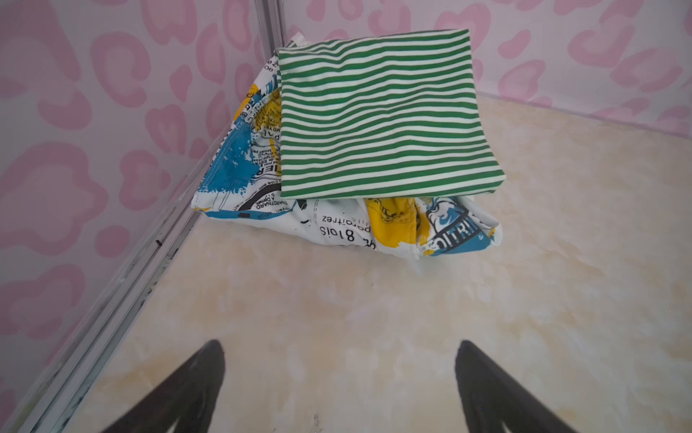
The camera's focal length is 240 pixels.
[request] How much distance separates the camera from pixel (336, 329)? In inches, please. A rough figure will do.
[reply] 8 inches
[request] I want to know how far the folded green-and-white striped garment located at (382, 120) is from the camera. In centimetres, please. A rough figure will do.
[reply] 24 centimetres
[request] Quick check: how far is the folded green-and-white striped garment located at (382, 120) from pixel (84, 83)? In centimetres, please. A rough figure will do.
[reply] 26 centimetres
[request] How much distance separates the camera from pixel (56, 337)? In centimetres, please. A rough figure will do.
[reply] 22 centimetres
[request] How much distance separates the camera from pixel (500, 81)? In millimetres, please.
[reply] 386 millimetres
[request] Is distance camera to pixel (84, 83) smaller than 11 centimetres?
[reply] no
